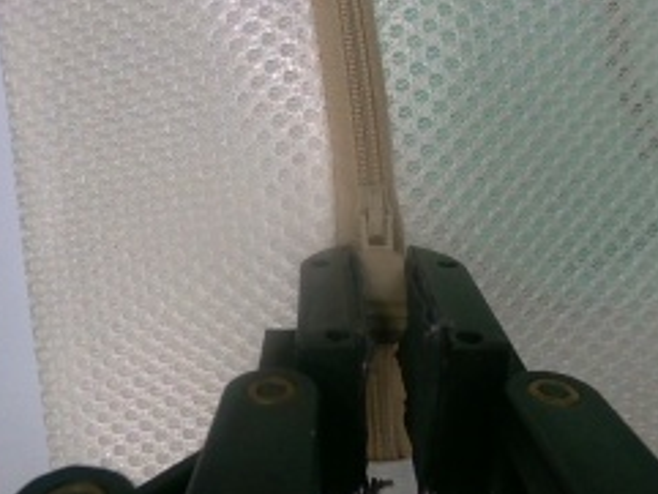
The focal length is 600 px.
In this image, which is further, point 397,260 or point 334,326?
point 397,260

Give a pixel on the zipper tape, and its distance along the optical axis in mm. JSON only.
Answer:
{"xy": [350, 66], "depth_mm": 121}

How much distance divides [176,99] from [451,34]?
2.70 inches

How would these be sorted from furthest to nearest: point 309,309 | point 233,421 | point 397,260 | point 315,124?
point 315,124 > point 397,260 > point 309,309 > point 233,421

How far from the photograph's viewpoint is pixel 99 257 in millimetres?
150

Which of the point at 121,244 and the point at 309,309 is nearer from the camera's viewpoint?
the point at 309,309

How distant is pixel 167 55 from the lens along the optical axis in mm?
147

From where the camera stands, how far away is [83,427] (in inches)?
5.89

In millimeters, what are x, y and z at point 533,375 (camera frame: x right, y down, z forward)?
(26, 16, 74)

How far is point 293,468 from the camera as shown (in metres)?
0.06

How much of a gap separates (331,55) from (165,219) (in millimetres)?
58

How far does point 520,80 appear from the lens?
0.14m

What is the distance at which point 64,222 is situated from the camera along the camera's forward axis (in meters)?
0.15

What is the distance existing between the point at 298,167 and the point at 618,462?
10.1cm

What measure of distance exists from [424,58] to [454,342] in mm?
89

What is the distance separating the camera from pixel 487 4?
0.14 metres

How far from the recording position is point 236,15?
0.14m

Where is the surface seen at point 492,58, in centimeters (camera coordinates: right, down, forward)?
(3.9, -4.5, 14.5)
